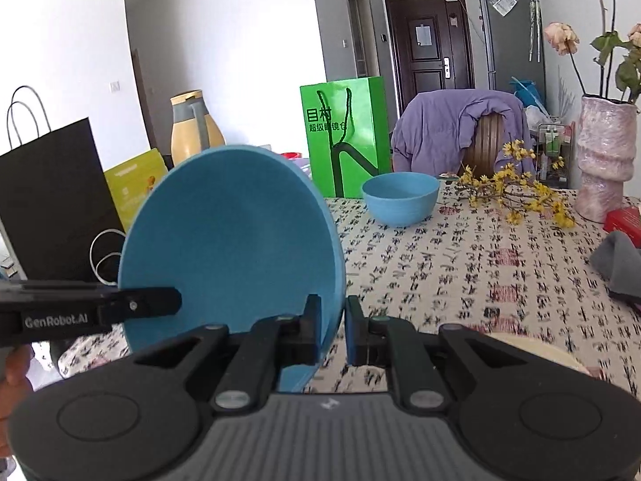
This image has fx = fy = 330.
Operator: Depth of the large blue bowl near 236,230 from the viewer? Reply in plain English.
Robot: From where the picture was taken, the large blue bowl near 236,230 is about 18.6 cm away.
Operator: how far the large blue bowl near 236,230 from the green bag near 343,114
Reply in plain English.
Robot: In the real scene, the large blue bowl near 236,230 and the green bag near 343,114 are separated by 55.2 cm, point to point.
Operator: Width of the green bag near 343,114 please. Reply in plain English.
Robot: The breadth of the green bag near 343,114 is about 18.3 cm.
